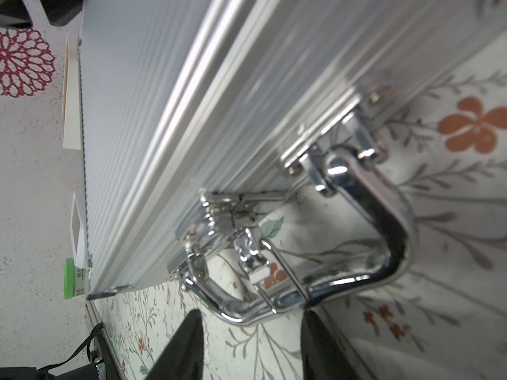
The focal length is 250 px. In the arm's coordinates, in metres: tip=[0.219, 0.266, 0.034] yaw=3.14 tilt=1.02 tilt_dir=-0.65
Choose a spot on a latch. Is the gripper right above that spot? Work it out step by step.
Latch: at (245, 251)
Where the gripper would land: (277, 318)
Gap right in the picture: about -0.001 m
Gap up in the picture: about 0.027 m
Picture right, in the arm's axes = (cos(yaw), sin(yaw)) = (cos(3.14), sin(3.14)) = (-1.000, 0.002)
Picture up, in the arm's axes = (-sin(yaw), cos(yaw)) = (-0.002, -1.000)
Move = gap right * picture right + gap up * picture up = -0.001 * (-1.000, 0.002) + 0.027 * (-0.002, -1.000) = (0.001, -0.027) m
Target = tip + move = (0.219, 0.266) + (0.001, -0.027) = (0.220, 0.239) m
Distance to move = sqrt(0.001^2 + (-0.027)^2) = 0.027 m
Lined up (within 0.02 m)? 0.027 >= 0.02, so no
